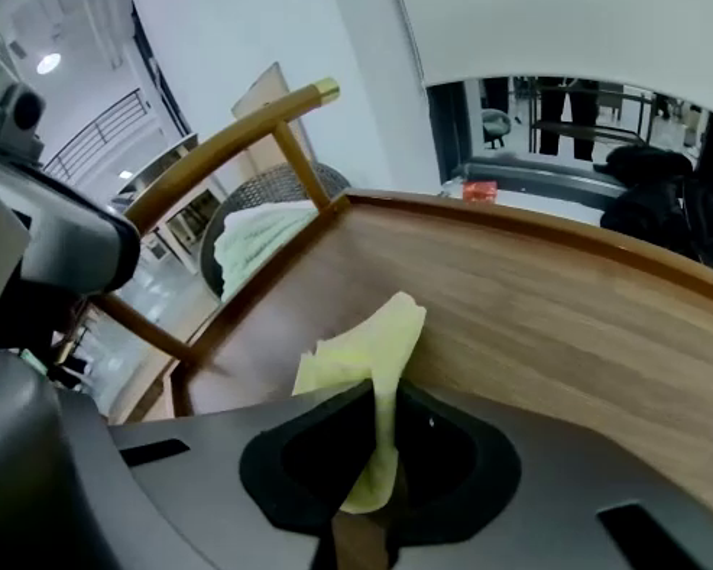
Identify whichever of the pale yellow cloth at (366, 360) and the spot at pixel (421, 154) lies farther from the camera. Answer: As for the pale yellow cloth at (366, 360) and the spot at pixel (421, 154), the farther away is the spot at pixel (421, 154).
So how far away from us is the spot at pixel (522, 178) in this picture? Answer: From the viewpoint of this photo, the spot at pixel (522, 178) is 53 centimetres away.
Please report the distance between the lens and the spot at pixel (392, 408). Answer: The spot at pixel (392, 408) lies at roughly 10 centimetres from the camera.
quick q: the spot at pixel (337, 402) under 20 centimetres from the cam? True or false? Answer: True.
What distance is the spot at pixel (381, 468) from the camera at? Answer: The z-distance from the camera to the spot at pixel (381, 468) is 10 centimetres.
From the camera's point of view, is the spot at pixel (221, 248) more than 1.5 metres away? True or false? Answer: False.
